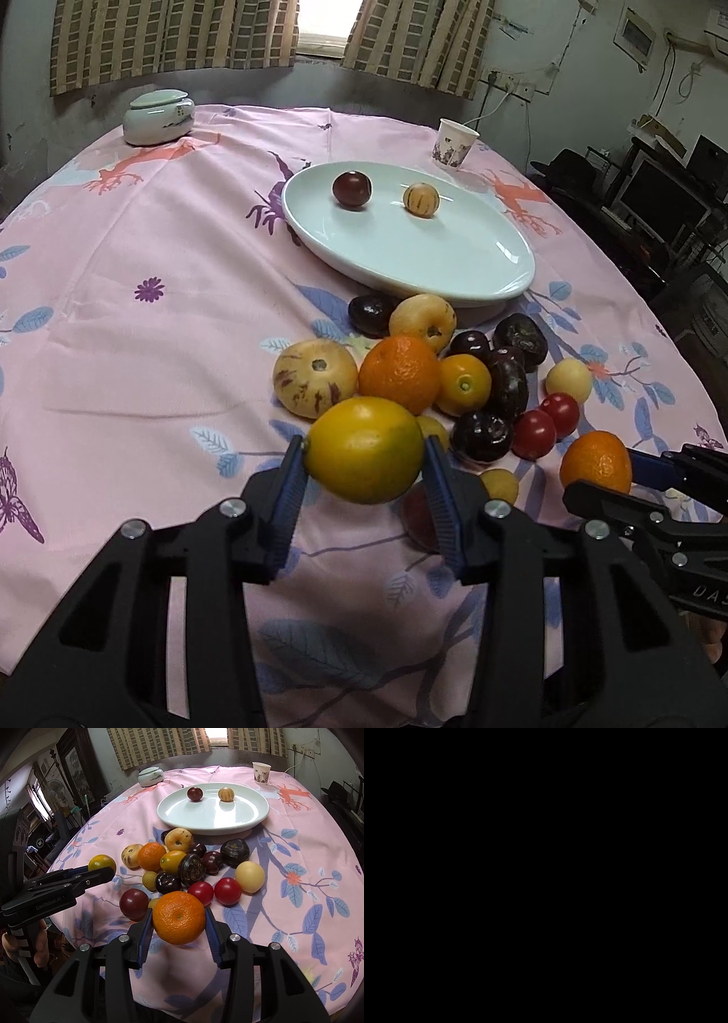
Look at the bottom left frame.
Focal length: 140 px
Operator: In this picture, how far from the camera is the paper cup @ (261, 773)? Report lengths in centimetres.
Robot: 32.9 centimetres
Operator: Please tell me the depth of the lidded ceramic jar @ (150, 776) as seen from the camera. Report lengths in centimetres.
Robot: 53.9 centimetres
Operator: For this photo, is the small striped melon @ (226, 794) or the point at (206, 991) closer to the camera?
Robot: the point at (206, 991)
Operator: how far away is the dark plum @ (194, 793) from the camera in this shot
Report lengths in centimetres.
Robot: 31.2 centimetres
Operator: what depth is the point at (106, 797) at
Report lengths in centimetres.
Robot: 95.4 centimetres
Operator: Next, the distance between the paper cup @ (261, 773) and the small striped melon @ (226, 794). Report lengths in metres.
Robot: 0.248 metres
